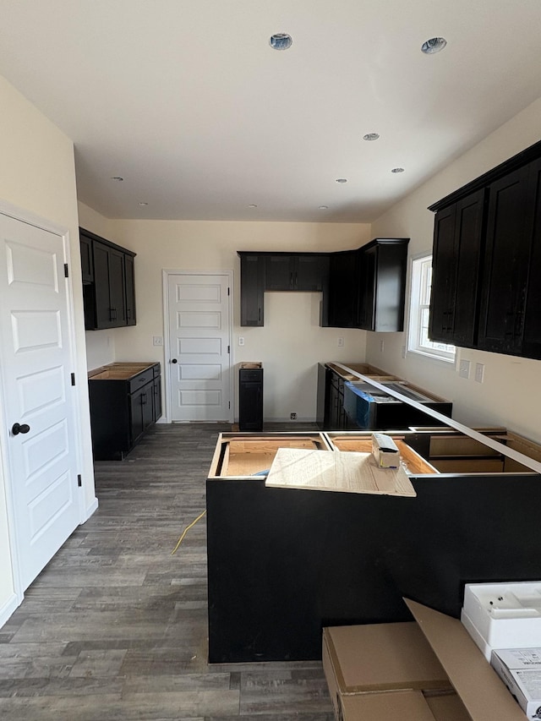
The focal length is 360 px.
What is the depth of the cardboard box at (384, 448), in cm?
163.5
